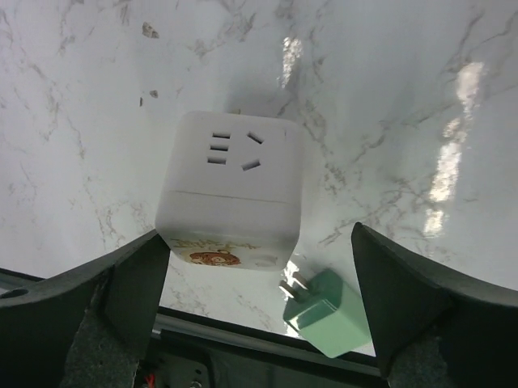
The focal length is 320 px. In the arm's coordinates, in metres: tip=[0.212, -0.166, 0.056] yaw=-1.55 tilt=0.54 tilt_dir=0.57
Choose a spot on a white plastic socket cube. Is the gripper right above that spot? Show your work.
White plastic socket cube: pixel (229, 208)
Spot straight below the gripper: (260, 234)
Error right in the picture ≈ -0.003 m
Error up in the picture ≈ 0.025 m
Picture right, in the arm's axes = (cos(yaw), sin(yaw)) = (cos(-1.55), sin(-1.55)) = (0.021, -1.000)
Picture up, in the arm's axes = (-sin(yaw), cos(yaw)) = (1.000, 0.021)
Move = error right × picture right + error up × picture up = -0.003 × (0.021, -1.000) + 0.025 × (1.000, 0.021) = (0.025, 0.004) m
Target = tip + move = (0.212, -0.166) + (0.025, 0.004) = (0.237, -0.162) m
Distance to move = √(0.025² + 0.004²) = 0.025 m
Lined up (within 0.02 m)? 0.025 ≥ 0.02, so no
